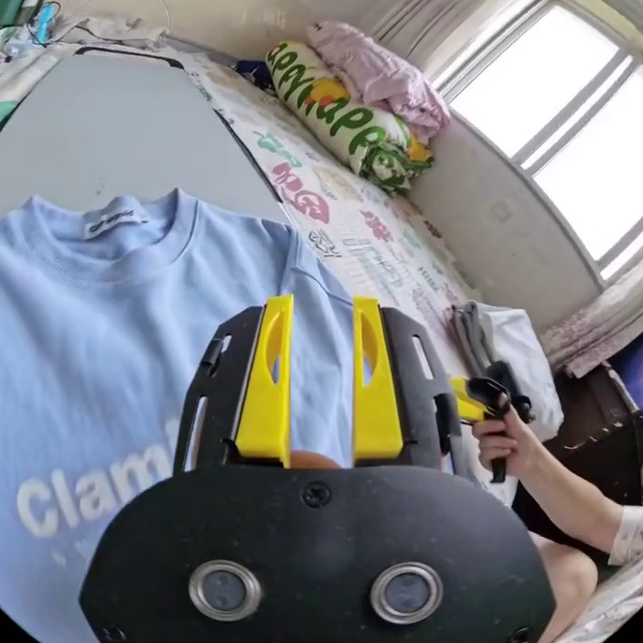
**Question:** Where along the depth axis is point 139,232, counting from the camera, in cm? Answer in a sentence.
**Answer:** The z-distance from the camera to point 139,232 is 19.7 cm.

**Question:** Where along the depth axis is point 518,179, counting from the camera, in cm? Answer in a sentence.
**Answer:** The z-distance from the camera to point 518,179 is 92.9 cm.

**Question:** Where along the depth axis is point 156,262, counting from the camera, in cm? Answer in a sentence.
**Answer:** The z-distance from the camera to point 156,262 is 20.3 cm.

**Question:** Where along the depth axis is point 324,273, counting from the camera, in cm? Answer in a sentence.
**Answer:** The z-distance from the camera to point 324,273 is 36.0 cm.

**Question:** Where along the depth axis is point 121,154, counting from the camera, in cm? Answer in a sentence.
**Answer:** The z-distance from the camera to point 121,154 is 24.7 cm.

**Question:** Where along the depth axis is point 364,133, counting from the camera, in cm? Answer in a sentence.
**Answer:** The z-distance from the camera to point 364,133 is 80.6 cm.

